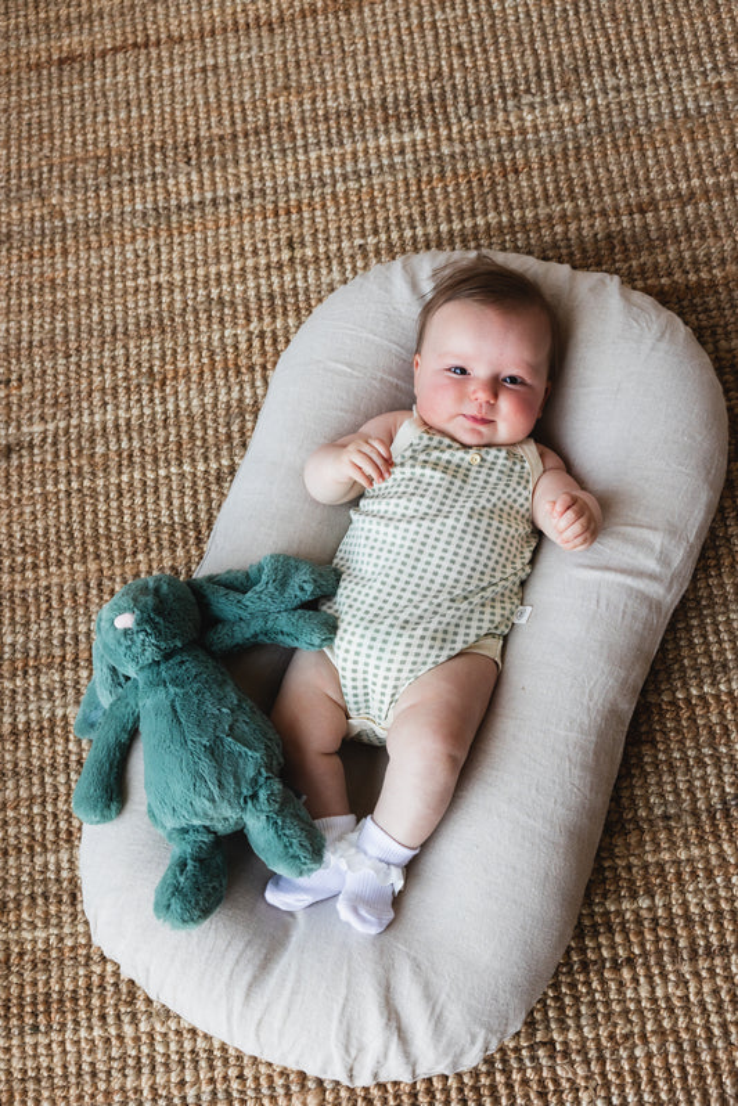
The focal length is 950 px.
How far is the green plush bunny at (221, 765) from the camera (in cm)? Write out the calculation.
Edge pixels: (203, 576), (200, 923)
Physical size ≈ 33.9 cm
Apparent size = √((203 − 200)² + (923 − 576)²) = 347 px
Distance from the camera = focal length × physical size ÷ apparent size = 950 × 33.9 ÷ 347 = 92.8 cm
